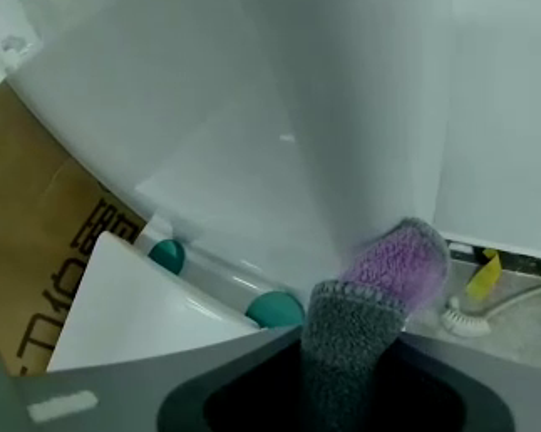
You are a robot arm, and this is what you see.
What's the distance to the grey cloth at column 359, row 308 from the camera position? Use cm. Approximately 7.9 cm.
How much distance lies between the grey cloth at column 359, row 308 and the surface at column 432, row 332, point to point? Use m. I'd say 0.555 m.
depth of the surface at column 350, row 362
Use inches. I'd estimate 3.0 in.
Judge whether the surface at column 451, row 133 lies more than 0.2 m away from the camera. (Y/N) Y
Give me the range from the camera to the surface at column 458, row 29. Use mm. I'd say 169 mm.
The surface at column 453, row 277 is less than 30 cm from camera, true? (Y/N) N
